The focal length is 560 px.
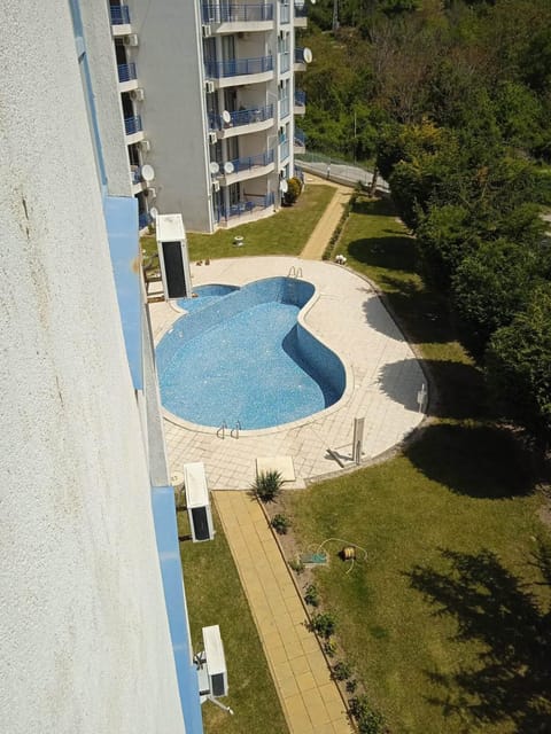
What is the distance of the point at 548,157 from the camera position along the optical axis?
130 ft

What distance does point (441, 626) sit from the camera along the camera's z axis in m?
10.1

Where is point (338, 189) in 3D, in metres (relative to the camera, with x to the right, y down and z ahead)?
(4.00, -11.35, 35.69)

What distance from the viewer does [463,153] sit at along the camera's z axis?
70.5 feet

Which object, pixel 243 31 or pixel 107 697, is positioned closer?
pixel 107 697

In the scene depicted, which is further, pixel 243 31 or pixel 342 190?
pixel 342 190

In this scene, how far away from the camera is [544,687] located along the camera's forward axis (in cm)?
915

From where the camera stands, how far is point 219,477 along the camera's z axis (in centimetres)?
1366

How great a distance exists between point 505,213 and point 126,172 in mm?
15766

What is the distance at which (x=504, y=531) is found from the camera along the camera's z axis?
1191 cm

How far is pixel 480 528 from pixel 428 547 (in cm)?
134

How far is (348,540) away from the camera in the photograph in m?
11.7

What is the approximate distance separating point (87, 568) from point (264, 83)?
31113 millimetres

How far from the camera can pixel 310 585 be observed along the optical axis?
10883 millimetres

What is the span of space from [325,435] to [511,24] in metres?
46.8

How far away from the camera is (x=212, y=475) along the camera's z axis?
1374 centimetres

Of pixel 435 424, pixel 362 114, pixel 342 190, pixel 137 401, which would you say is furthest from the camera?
pixel 362 114

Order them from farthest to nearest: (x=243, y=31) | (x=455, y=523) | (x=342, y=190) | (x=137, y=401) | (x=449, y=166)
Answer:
(x=342, y=190) → (x=243, y=31) → (x=449, y=166) → (x=455, y=523) → (x=137, y=401)

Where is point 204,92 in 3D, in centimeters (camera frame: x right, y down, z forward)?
(-328, -1277, 2591)

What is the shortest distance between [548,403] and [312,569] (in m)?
5.69

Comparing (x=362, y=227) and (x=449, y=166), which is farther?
(x=362, y=227)

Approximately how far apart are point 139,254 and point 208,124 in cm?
2415

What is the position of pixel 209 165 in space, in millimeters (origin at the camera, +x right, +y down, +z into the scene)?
(-3252, -9926, 27469)
